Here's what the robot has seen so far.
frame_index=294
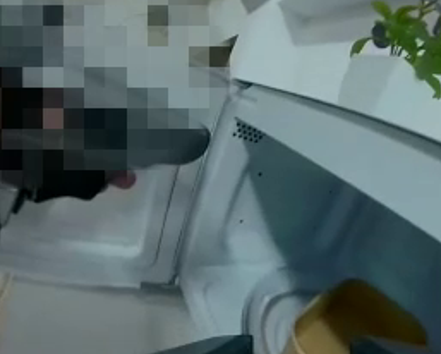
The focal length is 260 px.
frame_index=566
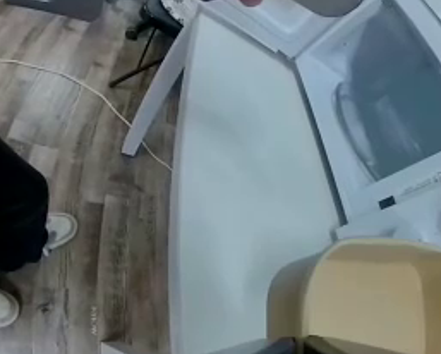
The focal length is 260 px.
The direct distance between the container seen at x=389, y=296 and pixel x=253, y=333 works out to 123mm.
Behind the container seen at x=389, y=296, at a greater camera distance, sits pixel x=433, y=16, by 113mm.
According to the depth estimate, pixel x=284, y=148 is 343mm from the camera.
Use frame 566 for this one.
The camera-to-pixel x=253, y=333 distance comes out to 199mm.
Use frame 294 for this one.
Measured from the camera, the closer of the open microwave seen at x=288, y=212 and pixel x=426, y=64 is pixel x=426, y=64.
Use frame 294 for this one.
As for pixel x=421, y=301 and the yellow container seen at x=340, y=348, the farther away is pixel x=421, y=301.
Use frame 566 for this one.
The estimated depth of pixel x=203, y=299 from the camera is 194mm.
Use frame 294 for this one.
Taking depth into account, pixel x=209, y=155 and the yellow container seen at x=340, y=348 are 226mm apart.
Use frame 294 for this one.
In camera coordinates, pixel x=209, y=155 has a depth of 253mm.
